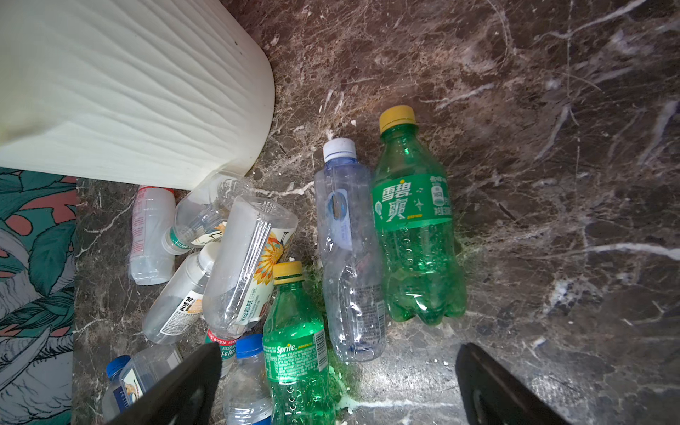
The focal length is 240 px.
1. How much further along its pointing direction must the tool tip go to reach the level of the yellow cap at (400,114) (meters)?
0.151 meters in the pointing direction.
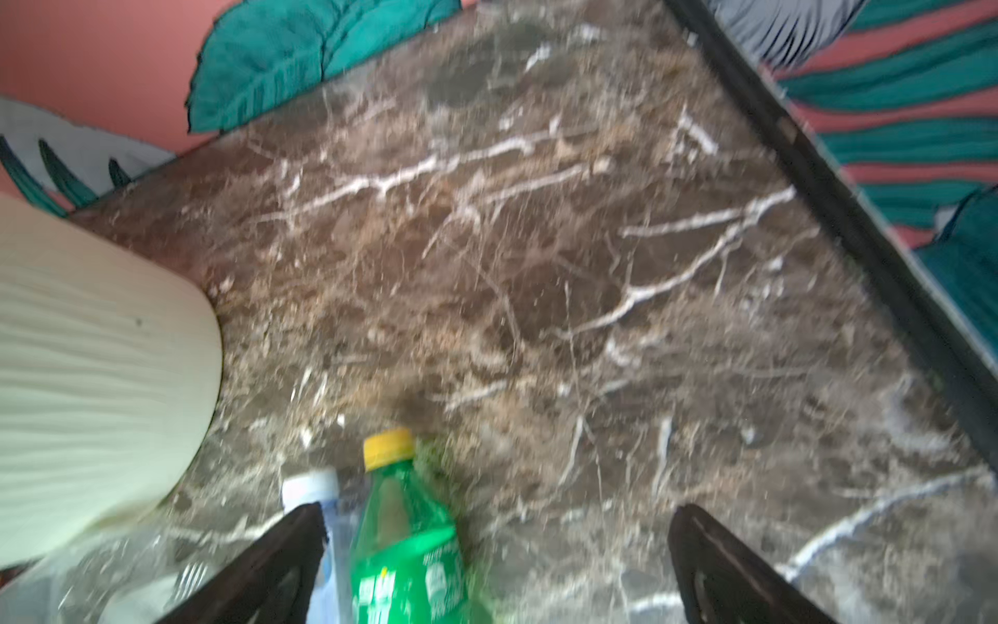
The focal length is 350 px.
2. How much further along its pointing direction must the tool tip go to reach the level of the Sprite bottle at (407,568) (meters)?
0.046 meters in the pointing direction.
